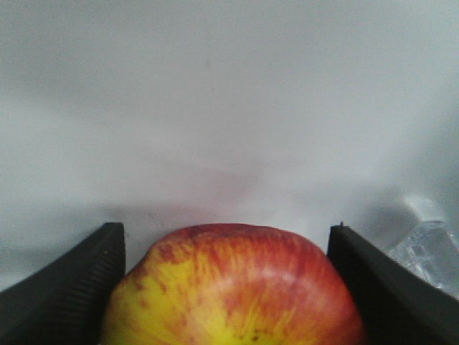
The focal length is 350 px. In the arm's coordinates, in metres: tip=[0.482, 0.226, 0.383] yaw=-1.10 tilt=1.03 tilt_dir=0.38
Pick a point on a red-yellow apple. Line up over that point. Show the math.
Red-yellow apple: pixel (234, 290)
Where the gripper would land: (228, 251)
Offset right in the picture ~ -0.003 m
Offset up in the picture ~ -0.022 m
Picture right, in the arm's axes = (cos(yaw), sin(yaw)) = (cos(-1.10), sin(-1.10)) = (0.454, -0.891)
Picture up, in the arm's axes = (-sin(yaw), cos(yaw)) = (0.891, 0.454)
Move = offset right * picture right + offset up * picture up = -0.003 * (0.454, -0.891) + (-0.022) * (0.891, 0.454) = (-0.021, -0.007) m
Target = tip + move = (0.482, 0.226) + (-0.021, -0.007) = (0.461, 0.219) m
Distance to move = sqrt((-0.021)**2 + (-0.007)**2) = 0.022 m
Lined up already (within 0.02 m)? 0.022 >= 0.02, so no
